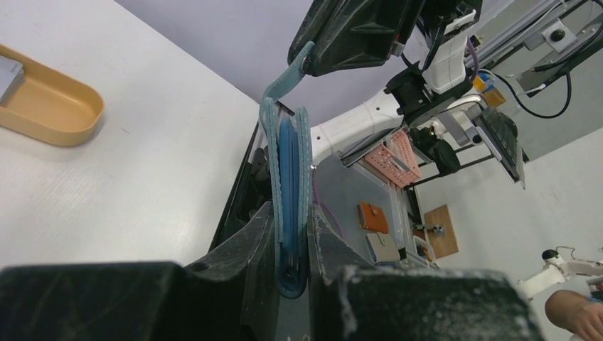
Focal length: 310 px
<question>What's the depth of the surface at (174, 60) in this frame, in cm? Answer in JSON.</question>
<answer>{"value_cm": 69.2}</answer>
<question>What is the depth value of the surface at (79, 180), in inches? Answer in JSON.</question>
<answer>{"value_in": 17.3}</answer>
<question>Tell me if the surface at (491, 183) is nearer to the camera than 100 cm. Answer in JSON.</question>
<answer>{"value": false}</answer>
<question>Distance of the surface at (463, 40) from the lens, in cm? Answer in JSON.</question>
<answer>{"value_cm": 38.6}</answer>
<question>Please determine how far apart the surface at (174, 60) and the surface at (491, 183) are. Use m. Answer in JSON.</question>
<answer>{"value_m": 2.540}</answer>
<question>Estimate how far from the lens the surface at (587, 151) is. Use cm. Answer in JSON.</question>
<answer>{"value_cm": 204.1}</answer>
